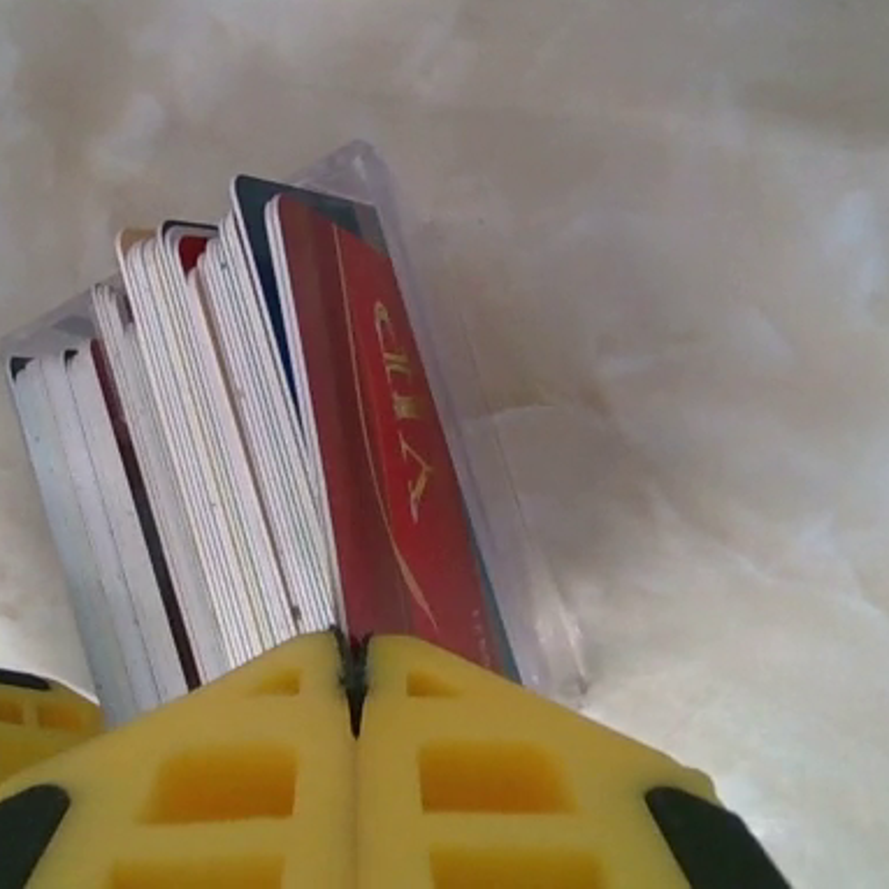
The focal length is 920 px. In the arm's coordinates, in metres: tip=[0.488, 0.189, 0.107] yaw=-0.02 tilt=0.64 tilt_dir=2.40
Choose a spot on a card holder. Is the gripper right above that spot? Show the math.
Card holder: at (532, 565)
Where the gripper would land: (596, 507)
Error right in the picture ≈ -0.013 m
Error up in the picture ≈ -0.013 m
Picture right, in the arm's axes = (cos(yaw), sin(yaw)) = (cos(-0.02), sin(-0.02)) = (1.000, -0.020)
Picture up, in the arm's axes = (-sin(yaw), cos(yaw)) = (0.020, 1.000)
Move = error right × picture right + error up × picture up = -0.013 × (1.000, -0.020) + (-0.013) × (0.020, 1.000) = (-0.013, -0.013) m
Target = tip + move = (0.488, 0.189) + (-0.013, -0.013) = (0.475, 0.176) m
Length of the move = √((-0.013)² + (-0.013)²) = 0.018 m
Lined up (within 0.02 m)? 0.018 < 0.02, so yes
